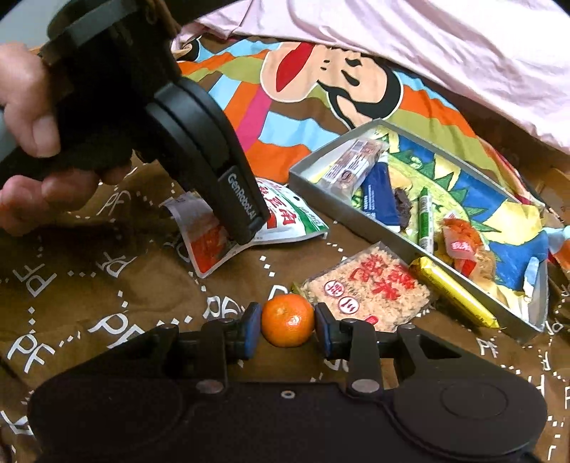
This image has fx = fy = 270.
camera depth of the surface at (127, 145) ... 9.6 cm
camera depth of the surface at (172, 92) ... 7.4 cm
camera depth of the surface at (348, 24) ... 49.3 cm
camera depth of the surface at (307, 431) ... 4.3 cm
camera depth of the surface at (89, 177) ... 9.0 cm
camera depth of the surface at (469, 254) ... 21.4 cm
